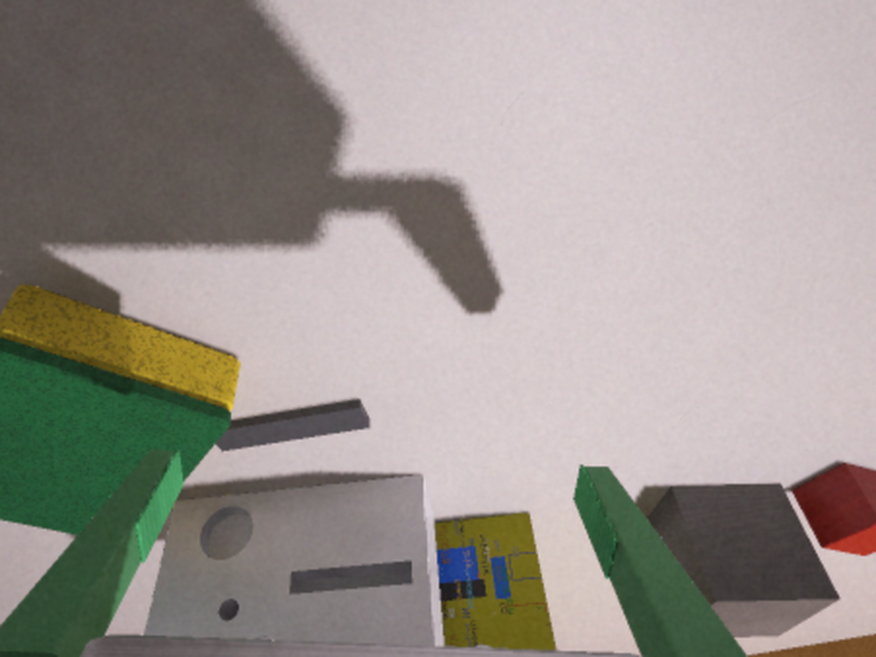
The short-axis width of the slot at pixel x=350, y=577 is 0.9 cm.
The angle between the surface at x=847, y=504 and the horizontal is 90 degrees.
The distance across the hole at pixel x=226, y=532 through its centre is 2.5 cm.
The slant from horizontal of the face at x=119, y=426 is 0 degrees.
